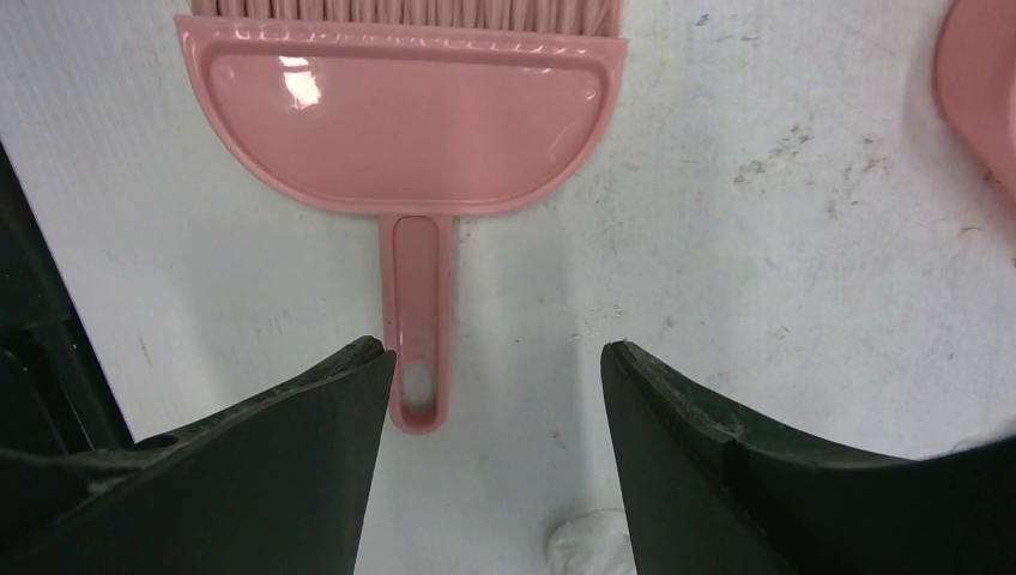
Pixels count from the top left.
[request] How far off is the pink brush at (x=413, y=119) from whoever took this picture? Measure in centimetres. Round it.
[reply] Maybe 16 centimetres.
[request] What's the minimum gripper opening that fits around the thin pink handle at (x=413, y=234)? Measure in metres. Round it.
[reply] I'd estimate 0.02 metres.
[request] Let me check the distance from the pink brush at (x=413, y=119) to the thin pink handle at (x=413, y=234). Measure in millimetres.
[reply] roughly 35 millimetres
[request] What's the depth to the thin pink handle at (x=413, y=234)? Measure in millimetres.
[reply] It's roughly 167 millimetres from the lens.
